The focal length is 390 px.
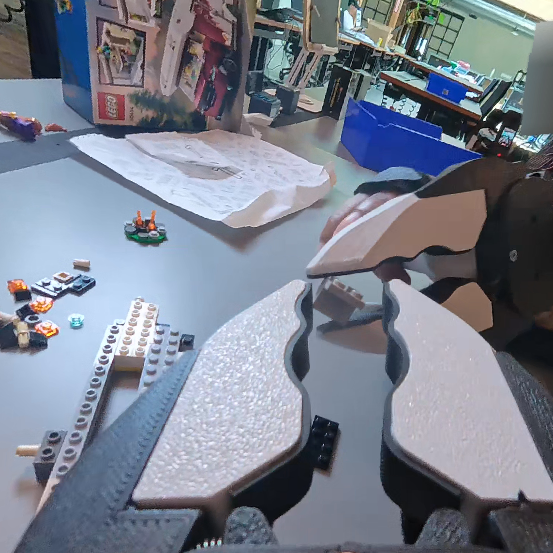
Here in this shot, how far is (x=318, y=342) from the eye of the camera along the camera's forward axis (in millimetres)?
297

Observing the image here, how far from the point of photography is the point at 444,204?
0.164 meters

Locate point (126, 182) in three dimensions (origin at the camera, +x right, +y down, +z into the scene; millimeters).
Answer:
(-144, -92, 441)

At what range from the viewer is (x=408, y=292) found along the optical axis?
112 mm

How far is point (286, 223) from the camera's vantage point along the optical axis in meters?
0.454

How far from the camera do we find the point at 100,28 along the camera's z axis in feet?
1.619

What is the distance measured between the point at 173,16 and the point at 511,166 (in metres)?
0.489

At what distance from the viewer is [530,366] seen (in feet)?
1.026

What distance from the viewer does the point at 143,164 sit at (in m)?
0.464

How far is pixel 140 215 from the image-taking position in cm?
39.1

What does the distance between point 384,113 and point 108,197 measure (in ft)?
2.599

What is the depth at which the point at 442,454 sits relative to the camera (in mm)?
63

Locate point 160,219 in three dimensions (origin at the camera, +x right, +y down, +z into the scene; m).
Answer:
(-0.101, -0.050, 0.394)

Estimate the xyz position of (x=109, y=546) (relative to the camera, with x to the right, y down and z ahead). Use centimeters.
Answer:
(-2.3, 3.9, 5.9)
